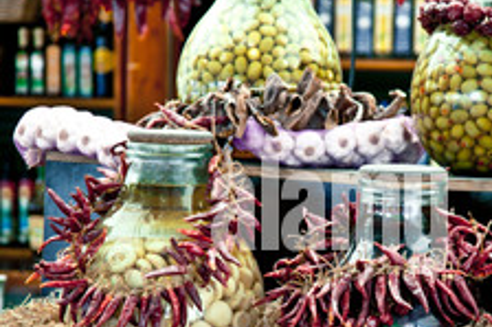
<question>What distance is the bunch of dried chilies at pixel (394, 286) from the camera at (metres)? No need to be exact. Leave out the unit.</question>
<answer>2.3</answer>
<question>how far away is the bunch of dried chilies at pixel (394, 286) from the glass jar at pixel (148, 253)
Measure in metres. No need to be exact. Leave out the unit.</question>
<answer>0.3</answer>
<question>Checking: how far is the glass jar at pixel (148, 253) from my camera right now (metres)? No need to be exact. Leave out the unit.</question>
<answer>2.4</answer>
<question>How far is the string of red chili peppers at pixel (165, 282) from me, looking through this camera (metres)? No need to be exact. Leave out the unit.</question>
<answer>2.4</answer>
